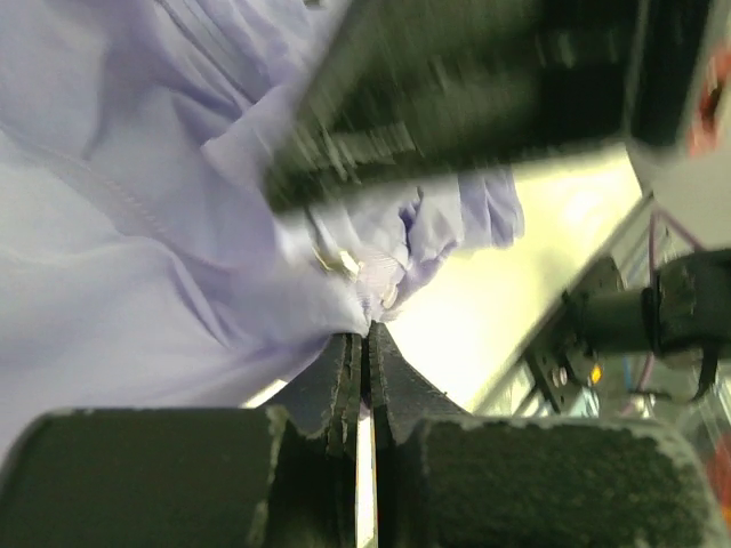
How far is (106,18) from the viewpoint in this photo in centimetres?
18.6

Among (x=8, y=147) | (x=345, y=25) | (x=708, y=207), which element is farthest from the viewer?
(x=708, y=207)

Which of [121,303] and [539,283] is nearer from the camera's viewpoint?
[121,303]

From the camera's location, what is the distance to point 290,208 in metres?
0.103

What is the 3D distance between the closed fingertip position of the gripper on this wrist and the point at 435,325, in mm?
171

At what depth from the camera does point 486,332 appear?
34.4 centimetres

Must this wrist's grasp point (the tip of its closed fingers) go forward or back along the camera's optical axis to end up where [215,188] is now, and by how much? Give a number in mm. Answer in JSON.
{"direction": "forward", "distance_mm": 60}

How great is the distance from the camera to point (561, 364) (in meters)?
0.393

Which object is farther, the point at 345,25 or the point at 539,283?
the point at 539,283

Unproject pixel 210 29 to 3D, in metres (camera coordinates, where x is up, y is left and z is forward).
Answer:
(0.120, 0.074, 0.213)

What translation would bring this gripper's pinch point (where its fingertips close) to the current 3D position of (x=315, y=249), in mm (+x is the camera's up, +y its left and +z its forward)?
(27, 16, -9)

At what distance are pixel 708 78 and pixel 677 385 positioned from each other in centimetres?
46.0

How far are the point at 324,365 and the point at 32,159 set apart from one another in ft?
0.492

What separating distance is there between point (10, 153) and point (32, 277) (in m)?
0.050

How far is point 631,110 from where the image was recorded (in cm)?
9.0

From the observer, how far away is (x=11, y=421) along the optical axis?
0.482 ft

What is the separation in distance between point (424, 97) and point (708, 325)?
0.331 meters

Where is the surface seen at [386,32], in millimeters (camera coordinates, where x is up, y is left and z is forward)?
(47, -4, 85)

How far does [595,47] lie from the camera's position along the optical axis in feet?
0.289

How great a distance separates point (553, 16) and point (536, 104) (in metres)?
0.017

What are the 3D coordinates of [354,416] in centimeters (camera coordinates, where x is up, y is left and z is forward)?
(-2.5, 0.2, 8.0)

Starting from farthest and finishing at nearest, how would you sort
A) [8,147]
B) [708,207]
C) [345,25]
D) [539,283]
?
[708,207], [539,283], [8,147], [345,25]

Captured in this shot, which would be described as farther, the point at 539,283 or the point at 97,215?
the point at 539,283

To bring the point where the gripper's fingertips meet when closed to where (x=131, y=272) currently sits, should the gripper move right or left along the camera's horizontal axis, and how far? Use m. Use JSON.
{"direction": "left", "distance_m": 0.093}

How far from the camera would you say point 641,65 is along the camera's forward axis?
0.085 m

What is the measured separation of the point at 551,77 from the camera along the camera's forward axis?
9.5 cm

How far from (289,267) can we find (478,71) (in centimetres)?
8.2
